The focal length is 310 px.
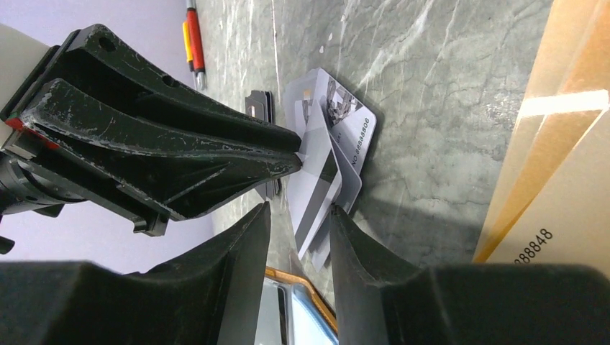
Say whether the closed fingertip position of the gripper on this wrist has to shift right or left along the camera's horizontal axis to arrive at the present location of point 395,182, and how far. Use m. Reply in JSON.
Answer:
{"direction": "right", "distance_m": 0.040}

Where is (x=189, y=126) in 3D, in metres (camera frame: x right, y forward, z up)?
(-0.068, 0.176, 0.025)

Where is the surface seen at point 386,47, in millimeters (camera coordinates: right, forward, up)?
(29, 120, 48)

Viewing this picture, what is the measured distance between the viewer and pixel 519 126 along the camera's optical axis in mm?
78

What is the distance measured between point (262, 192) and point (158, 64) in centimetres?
52.4

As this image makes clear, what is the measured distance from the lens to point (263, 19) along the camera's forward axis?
9.42 inches

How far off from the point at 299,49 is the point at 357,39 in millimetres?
61

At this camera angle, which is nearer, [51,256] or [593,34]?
[593,34]

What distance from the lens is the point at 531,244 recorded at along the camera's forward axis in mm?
75

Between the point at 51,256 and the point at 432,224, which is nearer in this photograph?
the point at 432,224

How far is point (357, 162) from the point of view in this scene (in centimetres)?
14.4

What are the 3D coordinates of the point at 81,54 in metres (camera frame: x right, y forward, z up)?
(-0.107, 0.145, 0.055)

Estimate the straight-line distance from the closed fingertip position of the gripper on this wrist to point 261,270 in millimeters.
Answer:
39

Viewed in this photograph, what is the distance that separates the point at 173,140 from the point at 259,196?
0.17m

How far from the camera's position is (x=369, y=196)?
0.471 ft

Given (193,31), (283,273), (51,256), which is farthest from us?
(51,256)

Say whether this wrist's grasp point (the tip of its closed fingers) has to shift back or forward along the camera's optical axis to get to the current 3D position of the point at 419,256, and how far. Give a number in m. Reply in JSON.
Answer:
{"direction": "back", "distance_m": 0.030}

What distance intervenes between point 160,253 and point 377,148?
73.1 cm

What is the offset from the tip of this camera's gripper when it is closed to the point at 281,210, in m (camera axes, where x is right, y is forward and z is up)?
(-0.018, 0.110, -0.014)

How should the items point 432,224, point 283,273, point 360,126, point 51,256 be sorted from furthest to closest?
1. point 51,256
2. point 283,273
3. point 360,126
4. point 432,224

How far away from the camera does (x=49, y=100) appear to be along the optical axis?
12.6 centimetres

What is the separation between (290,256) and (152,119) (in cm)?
14.9

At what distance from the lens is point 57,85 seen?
129 millimetres

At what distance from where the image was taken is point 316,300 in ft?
0.68

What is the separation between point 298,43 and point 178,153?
0.10 m

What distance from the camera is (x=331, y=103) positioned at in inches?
6.17

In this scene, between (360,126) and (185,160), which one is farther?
(185,160)
